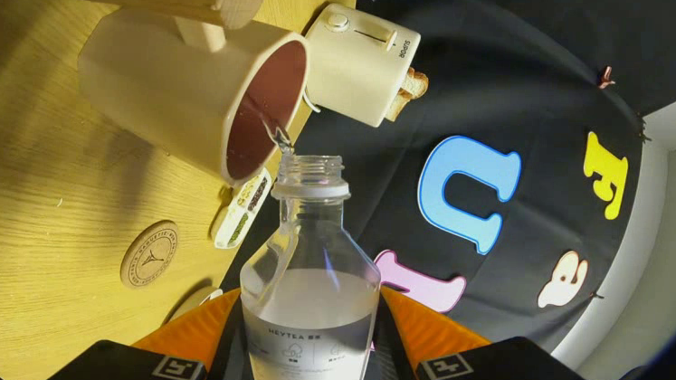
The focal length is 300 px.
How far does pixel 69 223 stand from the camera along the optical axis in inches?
4.75

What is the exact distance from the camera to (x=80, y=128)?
110mm

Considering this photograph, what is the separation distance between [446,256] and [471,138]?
1.254 ft

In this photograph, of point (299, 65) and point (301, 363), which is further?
point (299, 65)

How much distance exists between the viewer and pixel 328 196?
0.113 meters

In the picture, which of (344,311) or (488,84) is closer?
(344,311)

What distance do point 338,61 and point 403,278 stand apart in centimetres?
61.1

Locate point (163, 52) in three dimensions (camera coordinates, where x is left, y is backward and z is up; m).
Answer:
(0.059, -0.078, 0.053)

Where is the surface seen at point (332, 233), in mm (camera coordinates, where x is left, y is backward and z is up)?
(2, -118, -20)

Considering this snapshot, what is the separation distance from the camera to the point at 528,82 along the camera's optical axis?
2.670ft

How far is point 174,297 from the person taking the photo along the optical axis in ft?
1.068

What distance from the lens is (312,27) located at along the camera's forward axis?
37.3cm

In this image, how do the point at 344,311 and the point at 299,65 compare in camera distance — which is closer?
the point at 344,311

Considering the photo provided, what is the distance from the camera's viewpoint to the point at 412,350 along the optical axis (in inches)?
3.47

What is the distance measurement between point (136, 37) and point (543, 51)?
128.7cm

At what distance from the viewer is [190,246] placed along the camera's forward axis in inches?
12.84

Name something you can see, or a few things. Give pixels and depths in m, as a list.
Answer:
- cup [199, 91]: 0.079 m
- bottle [309, 299]: 0.104 m

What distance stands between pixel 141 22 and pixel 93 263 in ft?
0.609
